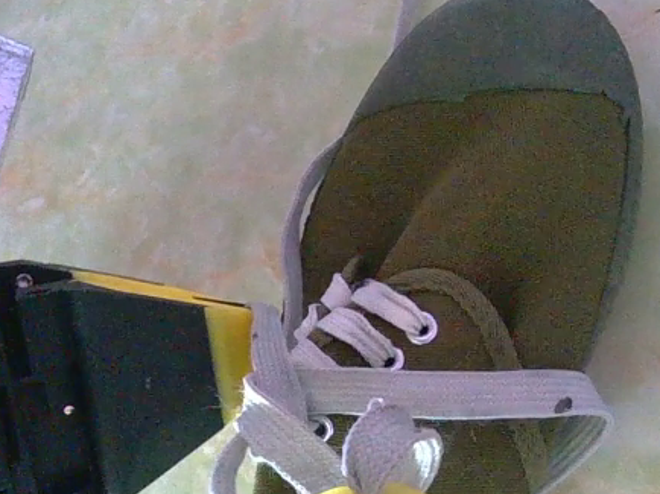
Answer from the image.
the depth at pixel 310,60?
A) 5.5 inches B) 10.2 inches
B
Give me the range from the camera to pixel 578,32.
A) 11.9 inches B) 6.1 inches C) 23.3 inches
B
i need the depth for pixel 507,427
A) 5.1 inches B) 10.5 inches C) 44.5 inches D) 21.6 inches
A
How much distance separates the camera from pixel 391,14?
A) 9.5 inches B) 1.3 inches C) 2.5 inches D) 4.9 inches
A
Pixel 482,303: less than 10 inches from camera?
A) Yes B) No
A
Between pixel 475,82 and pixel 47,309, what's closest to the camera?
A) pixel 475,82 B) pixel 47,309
B
